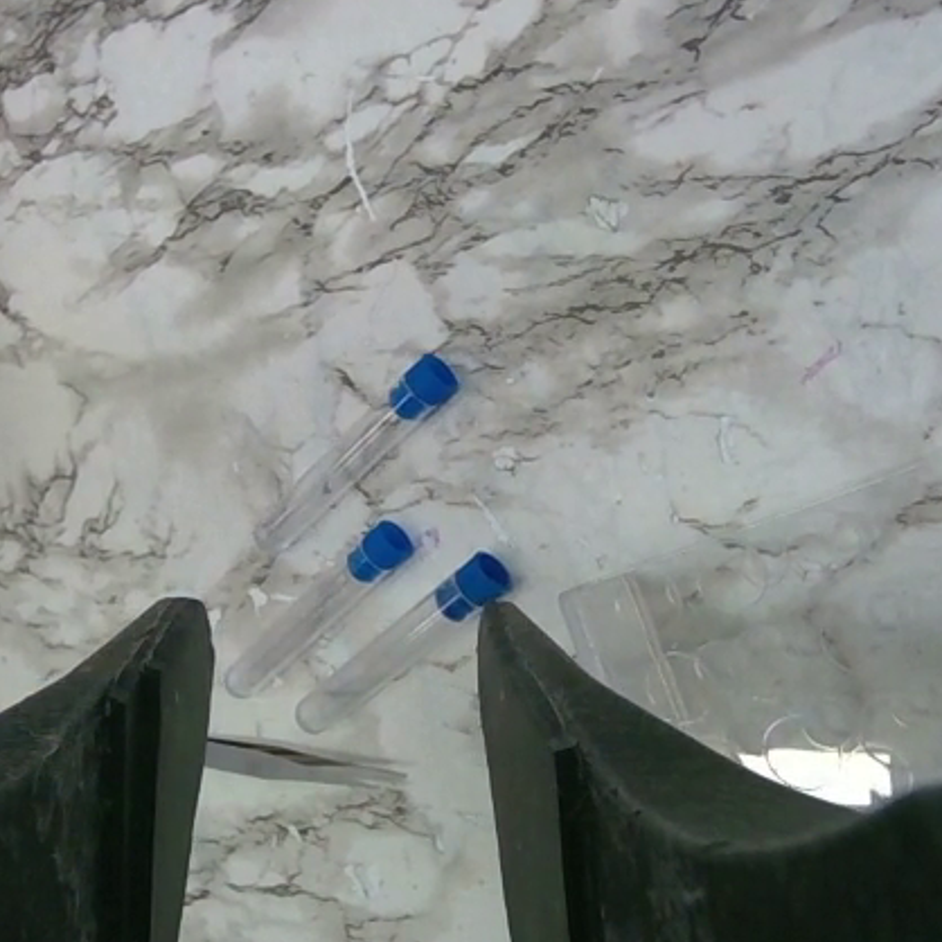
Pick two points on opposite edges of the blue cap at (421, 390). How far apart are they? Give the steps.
Real span: about 2.1 cm
Endpoints: (397, 415), (448, 364)
Span in pixels = sqrt((448 - 397)^2 + (415 - 364)^2) = 72 px
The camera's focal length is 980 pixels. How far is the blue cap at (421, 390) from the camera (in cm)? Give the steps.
Distance from the camera = focal length * real span / span in pixels = 980 * 2.1 / 72 = 28.6 cm
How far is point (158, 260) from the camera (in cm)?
34.1
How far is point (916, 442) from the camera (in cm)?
21.0
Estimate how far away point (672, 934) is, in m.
0.05
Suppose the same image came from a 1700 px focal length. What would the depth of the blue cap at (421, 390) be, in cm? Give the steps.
Distance from the camera = focal length * real span / span in pixels = 1700 * 2.1 / 72 = 49.6 cm
